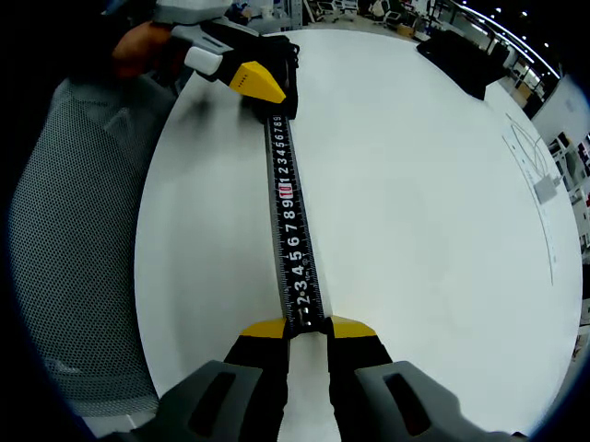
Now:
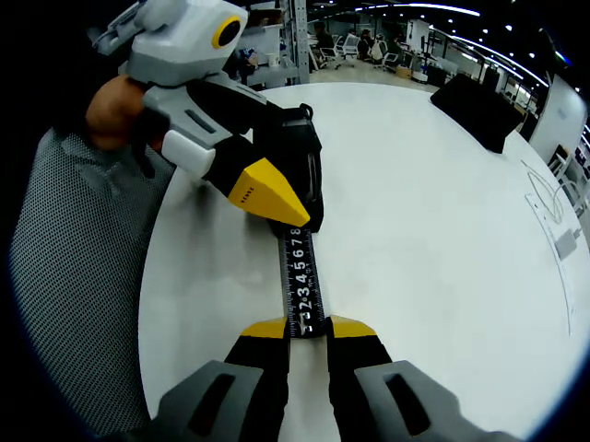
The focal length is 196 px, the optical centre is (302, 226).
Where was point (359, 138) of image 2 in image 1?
[339, 68]
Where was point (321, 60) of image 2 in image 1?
[318, 13]
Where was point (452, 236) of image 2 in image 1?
[417, 138]
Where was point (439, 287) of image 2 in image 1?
[403, 169]
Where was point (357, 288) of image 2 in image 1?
[327, 158]
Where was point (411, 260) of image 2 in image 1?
[376, 145]
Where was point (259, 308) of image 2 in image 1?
[246, 174]
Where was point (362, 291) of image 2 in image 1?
[332, 160]
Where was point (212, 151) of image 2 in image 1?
[221, 56]
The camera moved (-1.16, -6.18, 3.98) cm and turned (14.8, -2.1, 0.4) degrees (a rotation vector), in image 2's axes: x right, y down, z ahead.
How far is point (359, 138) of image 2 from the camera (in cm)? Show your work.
In image 1: (339, 68)
Lens distortion: too large to triangulate
Depth by eye ≈ 24.0 cm
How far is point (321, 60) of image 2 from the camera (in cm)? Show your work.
In image 1: (318, 13)
Lens distortion: too large to triangulate
Depth by eye ≈ 295.3 cm
